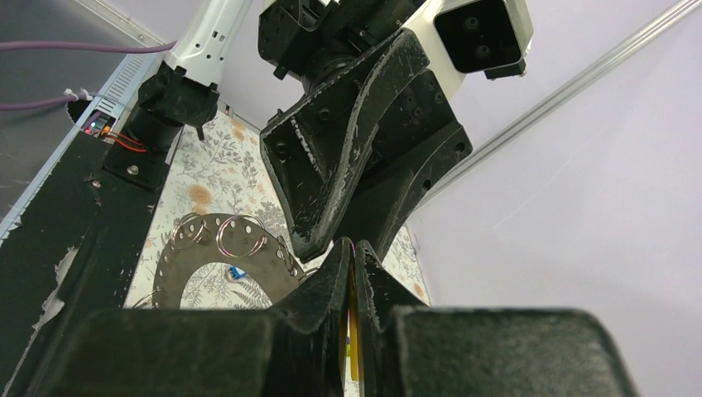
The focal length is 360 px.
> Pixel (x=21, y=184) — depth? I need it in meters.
About 0.391 meters.
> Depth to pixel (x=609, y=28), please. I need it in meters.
About 0.850 meters.
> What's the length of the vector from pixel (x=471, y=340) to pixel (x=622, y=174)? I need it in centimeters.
About 93.6 centimeters.
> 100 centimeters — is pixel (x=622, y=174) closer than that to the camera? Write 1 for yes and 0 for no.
1
